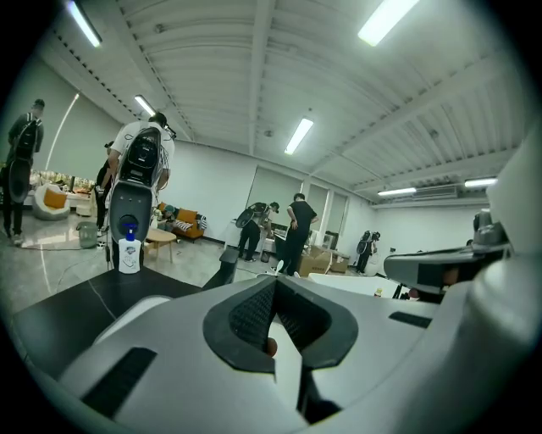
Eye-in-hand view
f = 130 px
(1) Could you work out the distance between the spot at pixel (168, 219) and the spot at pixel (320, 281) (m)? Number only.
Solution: 2.94
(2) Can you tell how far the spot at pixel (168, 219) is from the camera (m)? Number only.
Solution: 2.24
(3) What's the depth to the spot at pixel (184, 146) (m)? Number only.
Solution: 3.15
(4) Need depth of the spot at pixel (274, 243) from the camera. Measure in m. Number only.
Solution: 3.55
